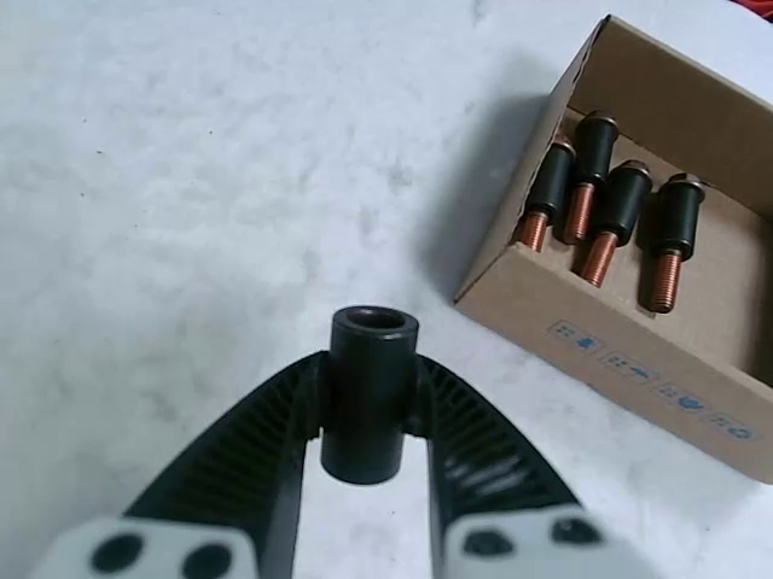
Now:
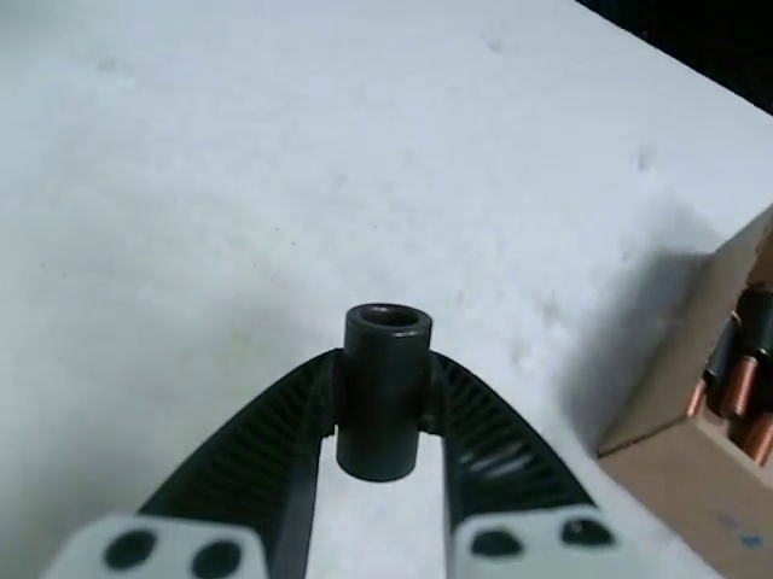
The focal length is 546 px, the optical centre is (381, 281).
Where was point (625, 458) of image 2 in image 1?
[475, 298]
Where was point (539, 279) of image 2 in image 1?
[383, 148]
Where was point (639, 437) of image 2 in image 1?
[478, 275]
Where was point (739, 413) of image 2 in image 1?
[580, 236]
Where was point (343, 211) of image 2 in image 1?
[163, 116]
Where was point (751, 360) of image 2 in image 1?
[588, 186]
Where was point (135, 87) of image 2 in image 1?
out of view
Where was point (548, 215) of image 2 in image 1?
[386, 81]
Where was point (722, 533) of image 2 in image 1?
[564, 344]
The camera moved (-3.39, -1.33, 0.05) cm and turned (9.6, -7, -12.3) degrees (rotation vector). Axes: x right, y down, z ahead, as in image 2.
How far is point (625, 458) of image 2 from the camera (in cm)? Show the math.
Same point in image 1: (475, 298)
Lens distortion: small
Without the rotation = (475, 298) rotated by (-9.6, 7, 12.3) degrees = (532, 420)
Parallax in x = 532 - 625 = -93 px
Pixels from centre = 532 - 381 = 151 px
Depth = (focal length · move right - pixels from centre · move ahead) / parallax = (546 · (-3.39) - 151 · 0.05) / (-93) = (-1850.94 - 7.55) / (-93) = -1858.49 / (-93) = 20.0 cm
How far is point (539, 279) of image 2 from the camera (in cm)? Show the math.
Same point in image 1: (383, 148)
Lens distortion: small
Without the rotation = (383, 148) rotated by (-9.6, 7, 12.3) degrees = (467, 251)
Parallax in x = 467 - 539 = -72 px
Pixels from centre = 467 - 381 = 86 px
Depth = (focal length · move right - pixels from centre · move ahead) / parallax = (546 · (-3.39) - 86 · 0.05) / (-72) = (-1850.94 - 4.3) / (-72) = -1855.24 / (-72) = 25.8 cm
